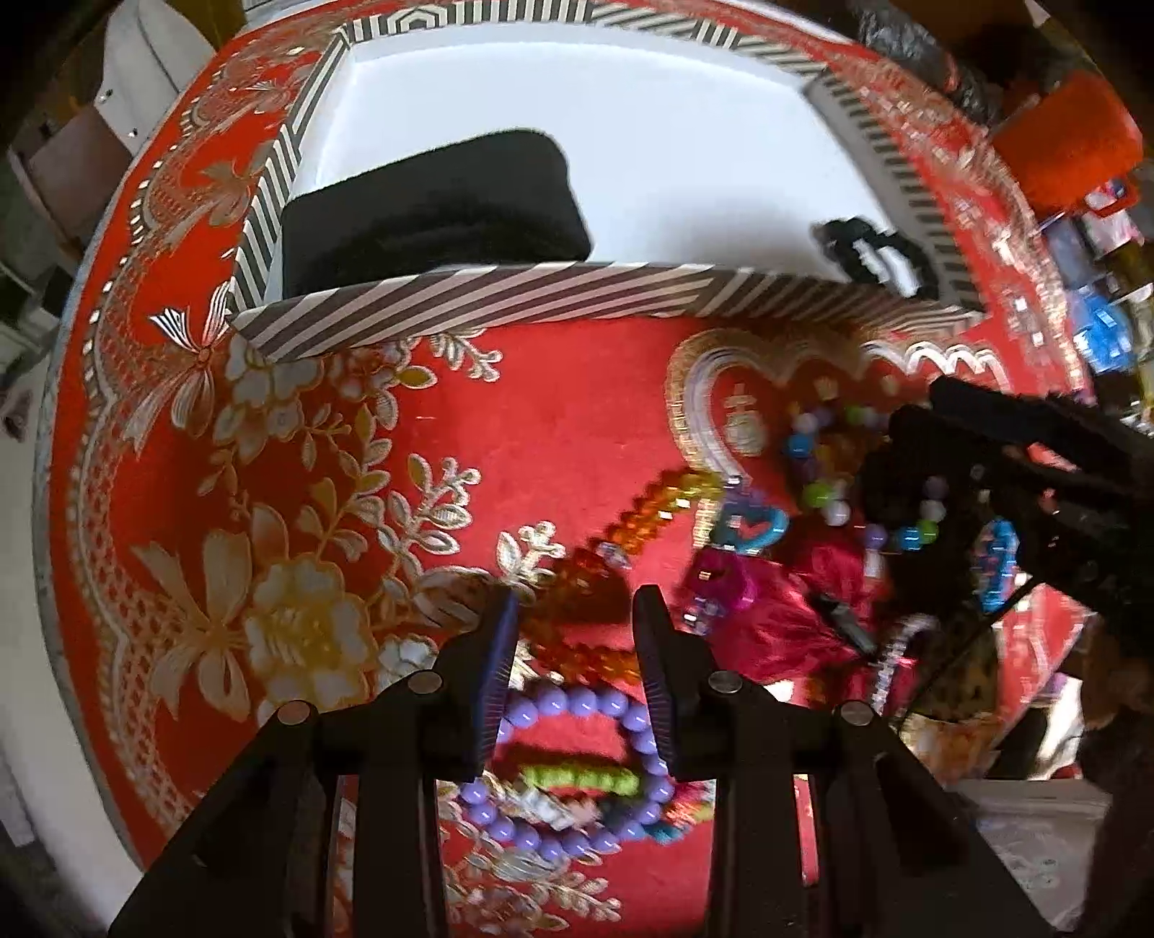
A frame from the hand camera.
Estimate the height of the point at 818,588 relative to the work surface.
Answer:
It's 0.6 inches up.
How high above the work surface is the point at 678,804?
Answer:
Its height is 0.6 inches.
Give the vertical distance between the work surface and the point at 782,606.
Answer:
It's 0.6 inches up.
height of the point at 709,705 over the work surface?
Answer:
It's 2.4 inches up.
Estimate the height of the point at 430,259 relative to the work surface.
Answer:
It's 0.8 inches up.
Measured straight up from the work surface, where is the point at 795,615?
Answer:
Its height is 0.7 inches.
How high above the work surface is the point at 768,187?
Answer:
It's 0.0 inches up.
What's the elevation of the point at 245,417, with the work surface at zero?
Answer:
It's 0.0 inches up.
